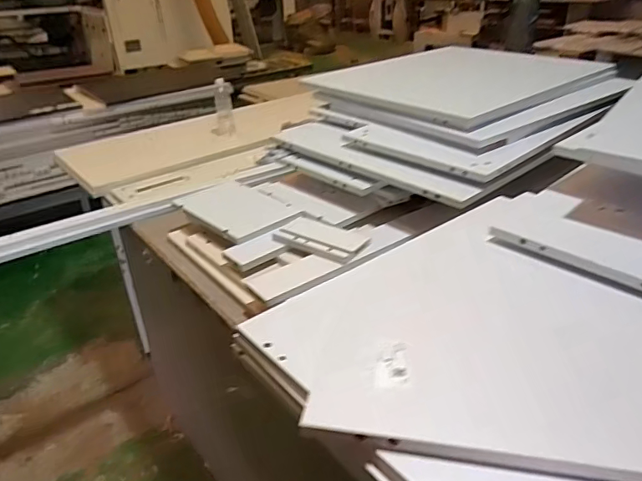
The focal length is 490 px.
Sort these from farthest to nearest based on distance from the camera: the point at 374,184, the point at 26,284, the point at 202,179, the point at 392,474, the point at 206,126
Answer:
1. the point at 26,284
2. the point at 206,126
3. the point at 202,179
4. the point at 374,184
5. the point at 392,474

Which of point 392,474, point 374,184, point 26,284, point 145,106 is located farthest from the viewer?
point 145,106

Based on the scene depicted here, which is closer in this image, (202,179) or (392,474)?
(392,474)

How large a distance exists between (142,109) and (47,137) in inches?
20.02

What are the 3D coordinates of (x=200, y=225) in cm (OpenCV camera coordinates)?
(-29.6, -3.6, 120.9)

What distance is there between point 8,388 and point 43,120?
1.317 m

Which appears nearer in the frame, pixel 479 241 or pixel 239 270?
pixel 479 241

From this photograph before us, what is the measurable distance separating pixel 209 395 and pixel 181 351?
17.8 cm

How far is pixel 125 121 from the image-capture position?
2662mm

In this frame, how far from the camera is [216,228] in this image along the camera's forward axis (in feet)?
3.637

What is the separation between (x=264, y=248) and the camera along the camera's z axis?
107.2 cm

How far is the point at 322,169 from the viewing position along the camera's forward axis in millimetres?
1223

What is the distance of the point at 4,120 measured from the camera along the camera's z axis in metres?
2.368

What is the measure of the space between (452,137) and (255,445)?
0.853 meters

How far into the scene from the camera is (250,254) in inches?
41.68

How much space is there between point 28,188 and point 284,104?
1462 mm

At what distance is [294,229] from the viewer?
3.611 ft

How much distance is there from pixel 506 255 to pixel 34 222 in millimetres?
2424

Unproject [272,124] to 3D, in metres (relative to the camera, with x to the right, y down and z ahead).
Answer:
(-0.178, -0.430, 1.830)

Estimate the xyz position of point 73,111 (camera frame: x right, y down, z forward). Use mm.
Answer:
(-1271, -662, 2529)

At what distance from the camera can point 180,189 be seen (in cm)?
150.4

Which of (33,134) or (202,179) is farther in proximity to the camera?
(33,134)

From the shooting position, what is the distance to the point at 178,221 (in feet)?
4.206
